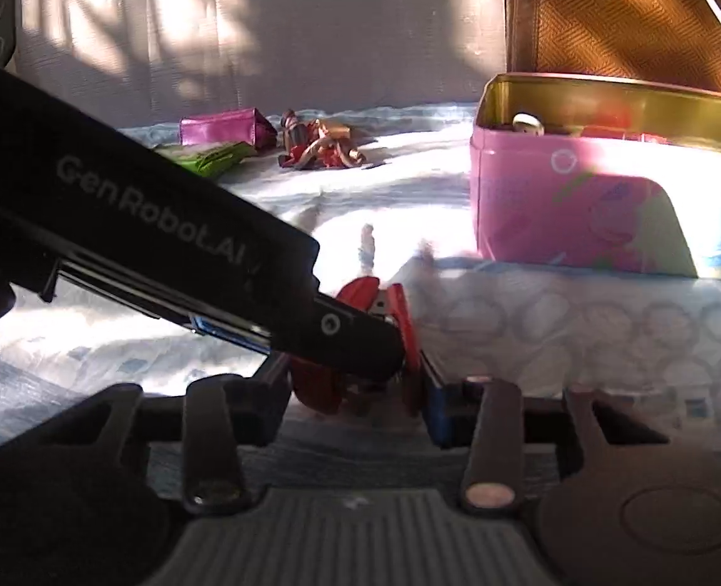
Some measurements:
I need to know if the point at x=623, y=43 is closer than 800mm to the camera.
yes

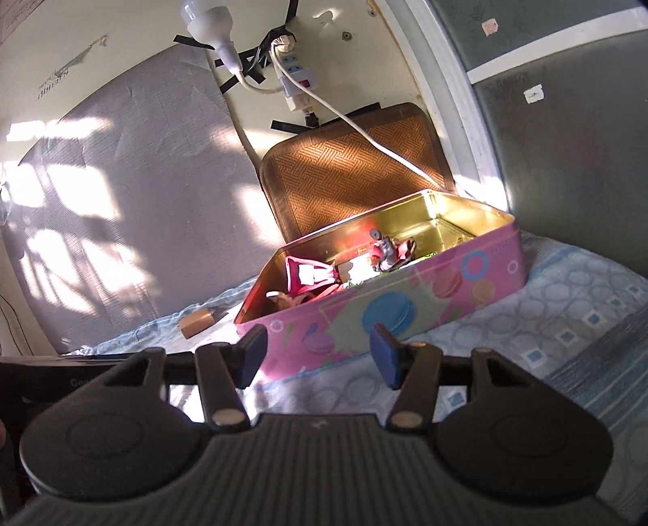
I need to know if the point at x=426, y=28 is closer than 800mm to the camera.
yes

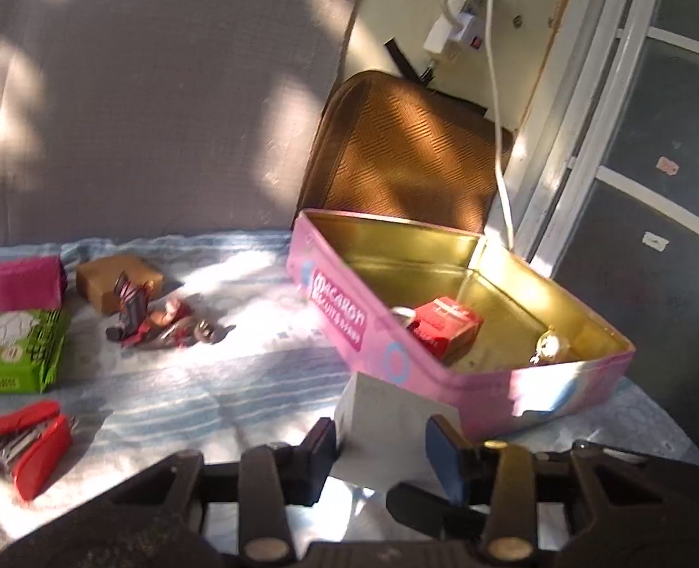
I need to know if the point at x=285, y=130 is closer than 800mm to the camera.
yes

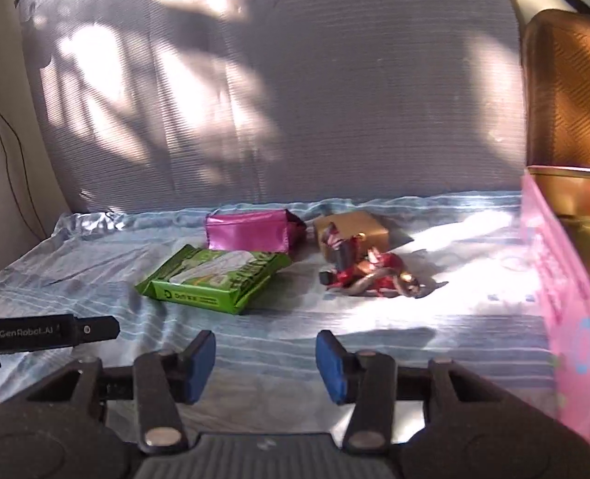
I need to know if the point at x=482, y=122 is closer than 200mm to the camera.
no

